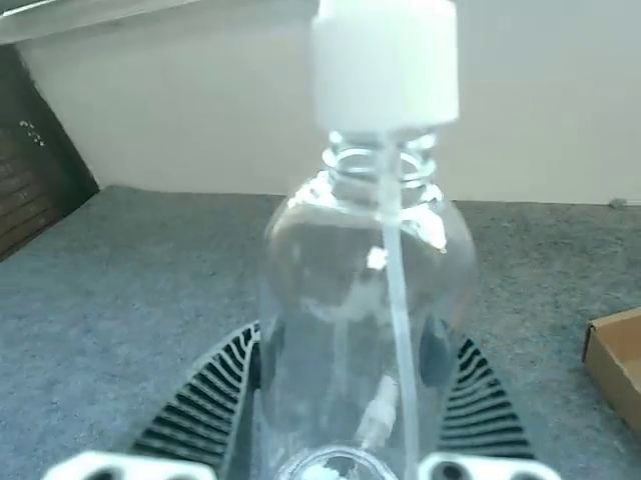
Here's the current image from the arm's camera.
farther from viewpoint point x=233, y=206 vs point x=128, y=279 = Point x=233, y=206.
camera-to-point x=169, y=219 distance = 60.4 cm.
spatial distance point x=242, y=148 to point x=233, y=206 = 7.7 cm.
point x=242, y=148 depth from viewpoint = 56.6 cm.
point x=256, y=160 range from camera = 56.9 cm.
lens-to-point x=223, y=330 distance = 40.5 cm.
point x=20, y=180 depth (from camera) = 65.6 cm.
